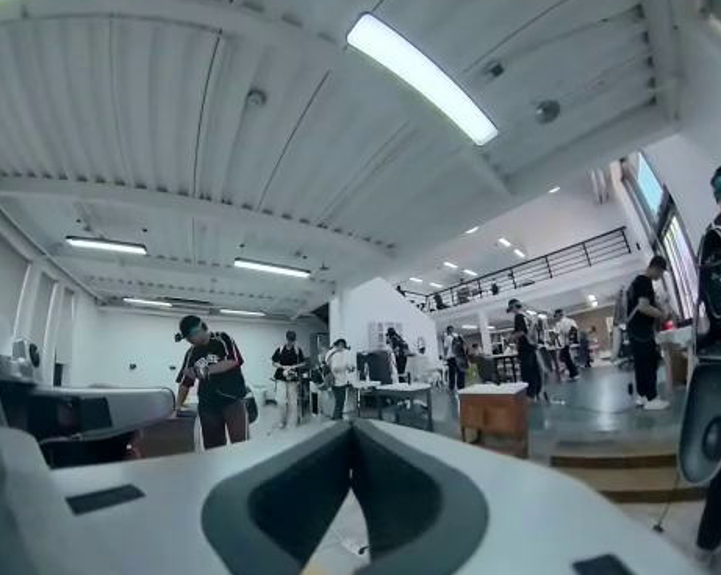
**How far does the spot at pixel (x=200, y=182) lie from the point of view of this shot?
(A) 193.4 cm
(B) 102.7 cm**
(A) 193.4 cm

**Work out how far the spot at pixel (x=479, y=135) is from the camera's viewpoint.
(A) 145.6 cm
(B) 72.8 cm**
(A) 145.6 cm

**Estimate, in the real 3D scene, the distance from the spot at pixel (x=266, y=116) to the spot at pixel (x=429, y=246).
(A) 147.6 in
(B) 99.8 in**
(B) 99.8 in

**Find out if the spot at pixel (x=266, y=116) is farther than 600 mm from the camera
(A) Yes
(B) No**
(A) Yes

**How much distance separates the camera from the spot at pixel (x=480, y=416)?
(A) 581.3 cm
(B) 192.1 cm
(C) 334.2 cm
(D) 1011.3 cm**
(B) 192.1 cm

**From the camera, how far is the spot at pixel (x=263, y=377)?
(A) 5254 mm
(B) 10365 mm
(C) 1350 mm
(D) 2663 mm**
(A) 5254 mm

